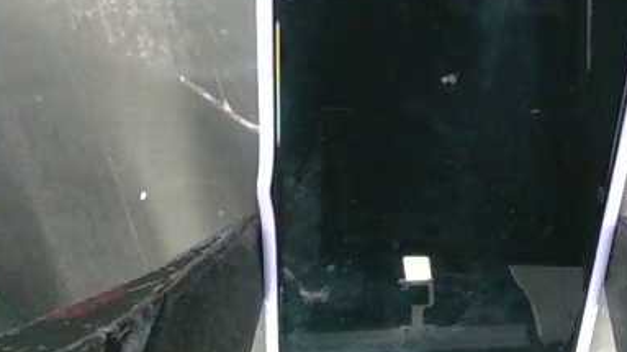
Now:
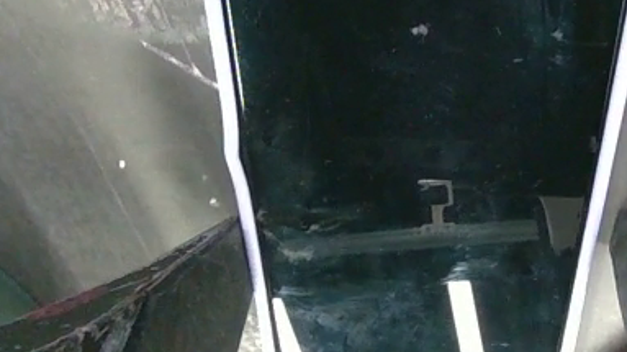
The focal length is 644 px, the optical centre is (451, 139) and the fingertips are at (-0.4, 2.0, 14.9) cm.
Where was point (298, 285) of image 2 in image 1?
[310, 328]
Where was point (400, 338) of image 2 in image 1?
out of view
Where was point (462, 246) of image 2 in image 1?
[473, 292]
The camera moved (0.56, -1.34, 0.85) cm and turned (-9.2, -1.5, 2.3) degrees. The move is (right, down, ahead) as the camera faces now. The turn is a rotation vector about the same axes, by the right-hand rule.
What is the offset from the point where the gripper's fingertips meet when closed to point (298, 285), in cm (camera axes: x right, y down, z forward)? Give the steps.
In image 1: (310, 328)
Lens distortion: small
Without the rotation = (310, 328) rotated by (9.2, 1.5, -2.3) degrees = (337, 224)
Shift in y = 224 - 285 = -61 px
Pixels from centre = 224 - 139 = 85 px
Depth = (focal length · move down - pixels from centre · move ahead) / shift = (644 · (-1.34) - 85 · 0.85) / (-61) = (-862.96 - 72.25) / (-61) = -935.21 / (-61) = 15.3 cm
Right of the camera = (x - centre x) · depth / focal length = (298 - 451) · 15.3 / 644 = -3.6 cm
Down from the camera = (y - centre y) · depth / focal length = (285 - 139) · 15.3 / 644 = 3.5 cm
From the fingertips = (right, down, depth) - fingertips = (-3.6, 3.5, 15.3) - (-0.4, 2.0, 14.9) = (-3.2, 1.5, 0.4) cm
Between the fingers? maybe
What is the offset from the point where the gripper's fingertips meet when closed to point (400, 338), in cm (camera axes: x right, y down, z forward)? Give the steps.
In image 1: out of view, so can't triangulate
Estimated depth ≈ 15.6 cm
Right of the camera = (x - centre x) · depth / focal length = (400 - 451) · 15.6 / 644 = -1.2 cm
Down from the camera = (y - centre y) · depth / focal length = (338 - 139) · 15.6 / 644 = 4.8 cm
From the fingertips = (right, down, depth) - fingertips = (-1.2, 4.8, 15.6) - (-0.4, 2.0, 14.9) = (-0.8, 2.8, 0.7) cm
Between the fingers? no
